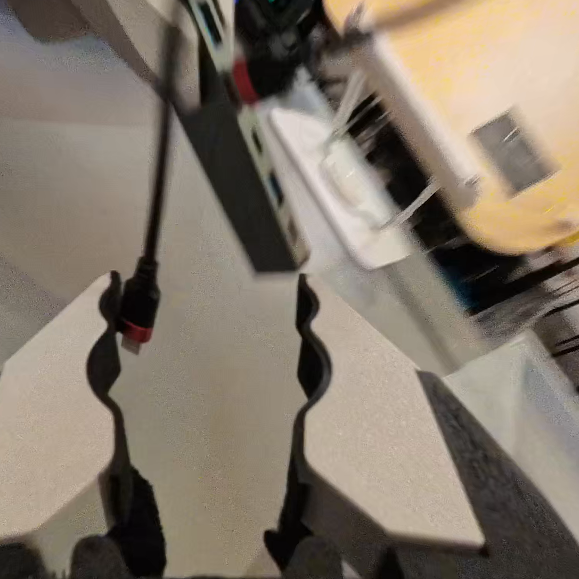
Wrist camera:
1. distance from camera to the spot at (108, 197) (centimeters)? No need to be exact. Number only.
26
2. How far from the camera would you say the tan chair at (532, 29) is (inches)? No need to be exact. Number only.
17
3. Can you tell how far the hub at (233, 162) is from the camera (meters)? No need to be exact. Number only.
0.15
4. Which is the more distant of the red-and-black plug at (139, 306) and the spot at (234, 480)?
spot at (234, 480)
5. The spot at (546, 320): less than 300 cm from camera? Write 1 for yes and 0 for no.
0
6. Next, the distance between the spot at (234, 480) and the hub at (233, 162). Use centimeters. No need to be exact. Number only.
16
